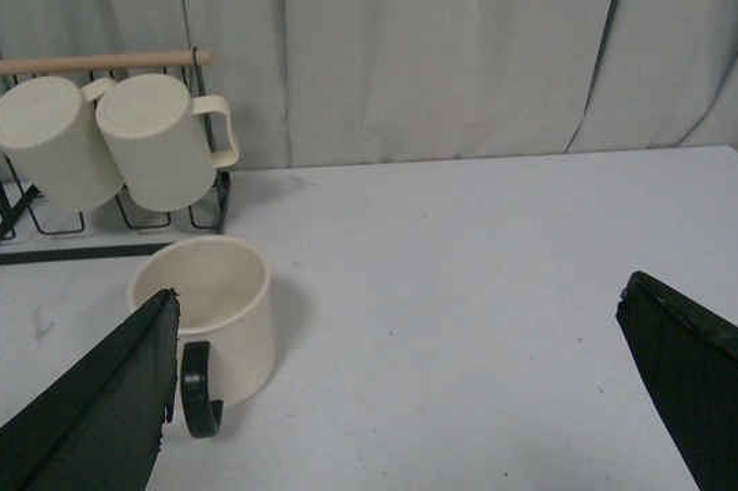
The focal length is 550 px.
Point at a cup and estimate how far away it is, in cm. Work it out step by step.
Position in the image: (218, 276)
Edges: (177, 241), (252, 394)
Apparent size = √((252 − 177)² + (394 − 241)²) = 170 px
Actual size ≈ 12.1 cm
Depth = focal length × actual size / apparent size = 550 × 12.1 / 170 = 39.1 cm
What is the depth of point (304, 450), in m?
0.347
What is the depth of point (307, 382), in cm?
39.2
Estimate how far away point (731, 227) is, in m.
0.541
